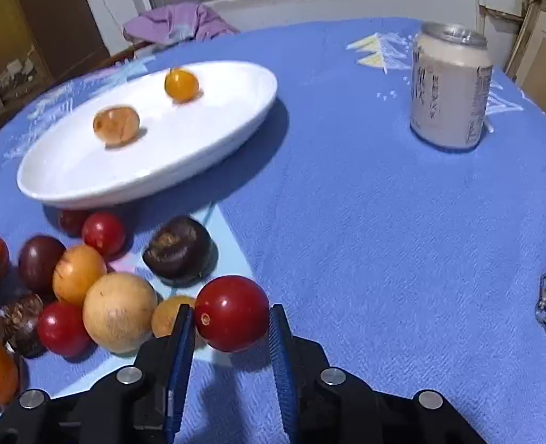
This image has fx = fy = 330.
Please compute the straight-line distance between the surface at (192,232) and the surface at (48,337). 0.101 m
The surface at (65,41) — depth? 1.006 m
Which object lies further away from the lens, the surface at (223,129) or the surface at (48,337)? the surface at (223,129)
